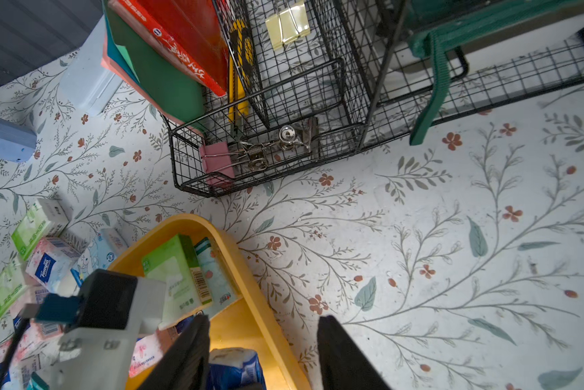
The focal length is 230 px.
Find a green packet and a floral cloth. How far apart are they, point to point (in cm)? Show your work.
Green packet: at (169, 265), depth: about 23.5 cm
Floral cloth: at (436, 241), depth: about 22.6 cm
Gap in the image plane: about 27.1 cm
Depth gap = 23.5 - 22.6 = 0.9 cm
Distance = sqrt(gap in the image plane^2 + depth gap^2) = sqrt(27.1^2 + 0.9^2) = 27.1 cm
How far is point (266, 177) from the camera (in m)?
0.280
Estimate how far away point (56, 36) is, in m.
0.427
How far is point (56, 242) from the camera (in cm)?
35.4
